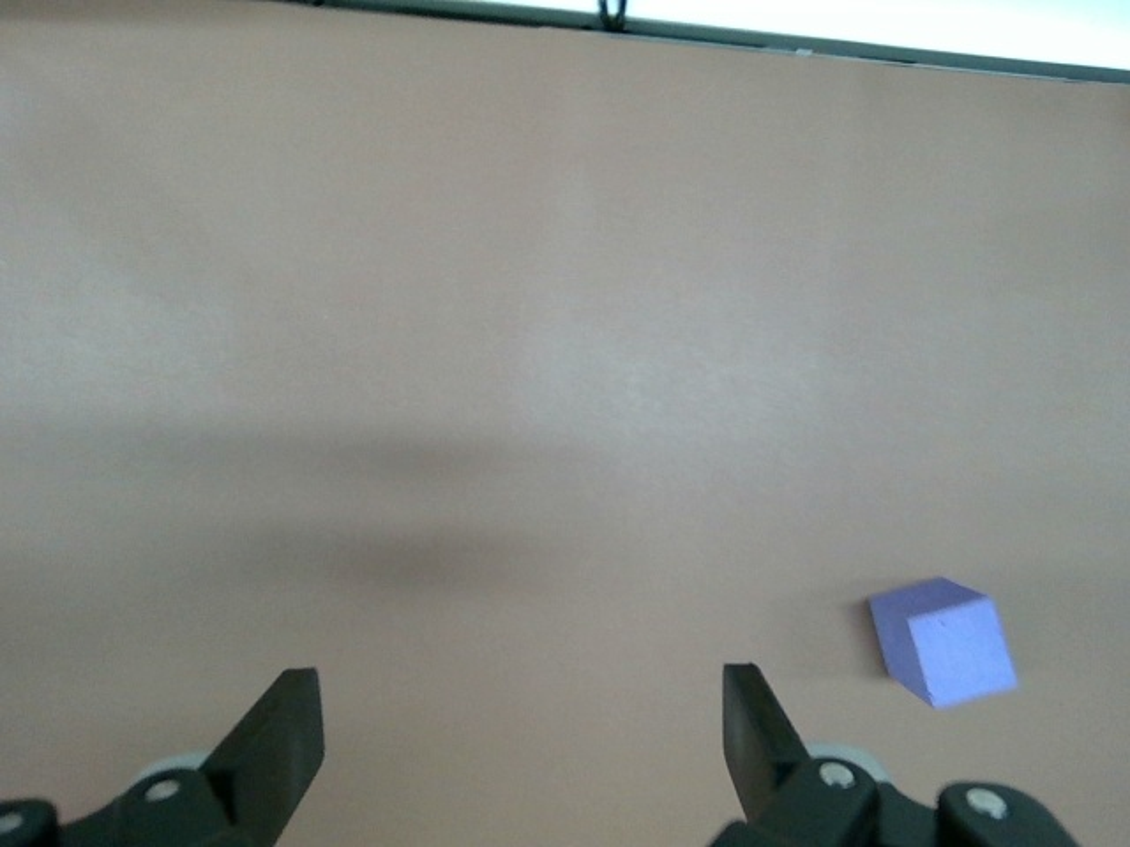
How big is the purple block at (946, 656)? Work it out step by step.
Real span ≈ 8.3 cm
Edges: (925, 581), (960, 703)
Apparent span = sqrt((960 - 925)^2 + (703 - 581)^2) = 127 px
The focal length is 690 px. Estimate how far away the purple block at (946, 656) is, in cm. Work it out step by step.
Distance = focal length * real span / apparent span = 690 * 8.3 / 127 = 45.1 cm
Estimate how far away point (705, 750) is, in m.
0.498
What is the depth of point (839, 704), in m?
0.499
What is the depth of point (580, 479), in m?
0.490
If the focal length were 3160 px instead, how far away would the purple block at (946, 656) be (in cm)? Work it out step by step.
Distance = focal length * real span / apparent span = 3160 * 8.3 / 127 = 206.5 cm
